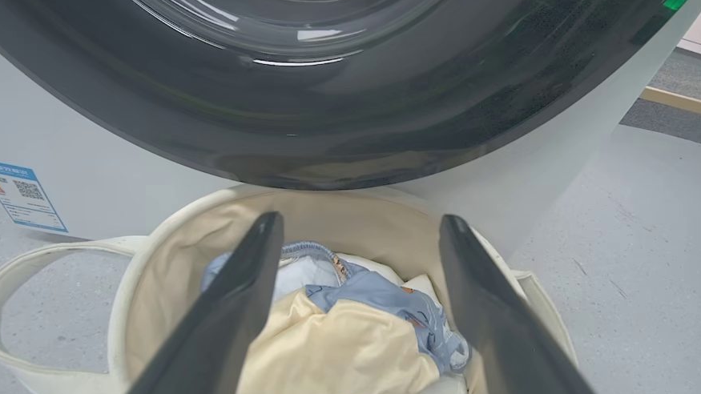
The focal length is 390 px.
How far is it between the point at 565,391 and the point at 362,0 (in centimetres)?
28.2

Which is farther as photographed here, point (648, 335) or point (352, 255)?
point (648, 335)

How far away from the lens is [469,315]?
0.281 feet

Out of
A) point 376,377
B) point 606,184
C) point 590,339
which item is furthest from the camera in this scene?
point 606,184

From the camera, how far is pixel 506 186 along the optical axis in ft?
1.21

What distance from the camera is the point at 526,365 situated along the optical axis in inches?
2.55

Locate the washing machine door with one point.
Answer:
[312, 104]

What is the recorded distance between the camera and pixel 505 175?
36.0 cm

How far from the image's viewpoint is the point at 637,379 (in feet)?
1.70

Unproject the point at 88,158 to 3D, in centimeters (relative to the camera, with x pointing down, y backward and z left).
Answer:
(-3.7, -38.8, 25.3)

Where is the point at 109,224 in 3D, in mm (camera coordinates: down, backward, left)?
(32, -463, 276)

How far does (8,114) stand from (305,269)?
1.000 feet

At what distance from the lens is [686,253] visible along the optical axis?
0.71m

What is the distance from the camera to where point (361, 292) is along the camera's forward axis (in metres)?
0.29

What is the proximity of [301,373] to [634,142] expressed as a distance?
1096 mm

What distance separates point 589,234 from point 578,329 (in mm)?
223

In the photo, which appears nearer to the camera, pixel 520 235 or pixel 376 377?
pixel 376 377

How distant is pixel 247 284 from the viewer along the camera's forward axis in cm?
8.6
